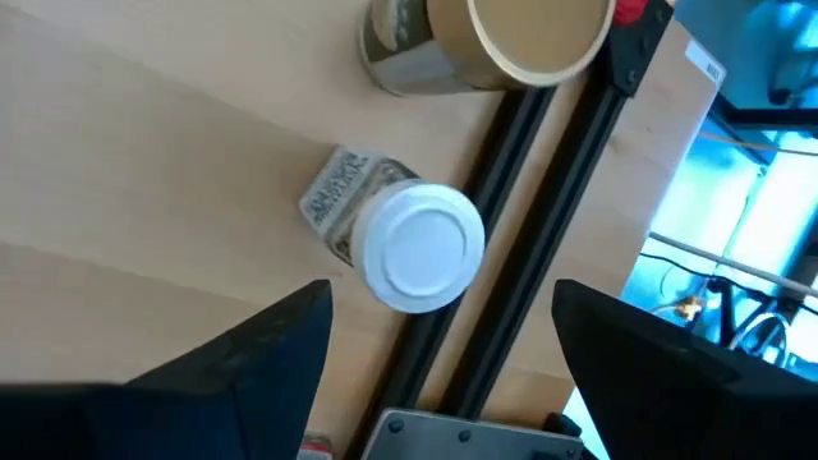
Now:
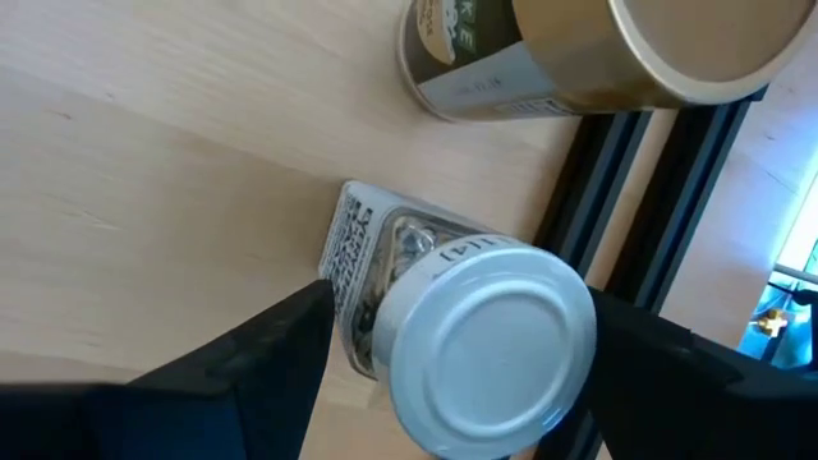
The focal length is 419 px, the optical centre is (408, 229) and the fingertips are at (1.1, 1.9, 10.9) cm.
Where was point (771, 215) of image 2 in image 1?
[648, 192]
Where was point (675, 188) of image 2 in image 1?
[569, 162]
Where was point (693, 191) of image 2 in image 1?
[583, 166]
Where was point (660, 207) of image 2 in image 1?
[558, 176]
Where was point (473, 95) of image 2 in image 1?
[408, 74]
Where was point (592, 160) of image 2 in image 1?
[505, 134]
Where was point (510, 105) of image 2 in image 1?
[432, 83]
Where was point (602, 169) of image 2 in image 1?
[511, 141]
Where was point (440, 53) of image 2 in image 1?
[387, 42]
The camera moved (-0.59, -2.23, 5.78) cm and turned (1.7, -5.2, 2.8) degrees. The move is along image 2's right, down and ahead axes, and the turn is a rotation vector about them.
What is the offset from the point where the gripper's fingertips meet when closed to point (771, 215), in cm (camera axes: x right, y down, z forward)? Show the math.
Same point in image 1: (648, 192)
Lens distortion: small
Corrected for the turn = (648, 192) rotated by (-1.7, 5.2, -2.8) degrees = (699, 189)
Parallax in x = 699 - 771 = -72 px
Pixels from centre = 699 - 408 = 291 px
Depth = (focal length · move right - pixels from centre · move ahead) / parallax = (419 · (-0.59) - 291 · 5.78) / (-72) = (-247.21 - 1681.98) / (-72) = -1929.19 / (-72) = 26.8 cm
Right of the camera ≈ 23.5 cm
Down from the camera ≈ -0.9 cm
From the fingertips = (right, down, depth) - fingertips = (23.5, -0.9, 26.8) - (1.1, 1.9, 10.9) = (22.4, -2.8, 15.9) cm
If I closed now, would that point be between the fingertips? no
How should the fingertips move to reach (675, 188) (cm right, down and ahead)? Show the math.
Same point in image 1: (569, 162)
Lens distortion: small
Corrected for the turn = (569, 162) rotated by (-1.7, 5.2, -2.8) degrees = (610, 163)
Parallax in x = 610 - 675 = -65 px
Pixels from centre = 610 - 408 = 202 px
Depth = (focal length · move right - pixels from centre · move ahead) / parallax = (419 · (-0.59) - 202 · 5.78) / (-65) = (-247.21 - 1167.56) / (-65) = -1414.77 / (-65) = 21.8 cm
Right of the camera = (x - centre x) · depth / focal length = (675 - 408) · 21.8 / 419 = 13.9 cm
Down from the camera = (y - centre y) · depth / focal length = (188 - 229) · 21.8 / 419 = -2.1 cm
From the fingertips = (right, down, depth) - fingertips = (13.9, -2.1, 21.8) - (1.1, 1.9, 10.9) = (12.8, -4.0, 10.9) cm
If I closed now, would that point be between the fingertips? no
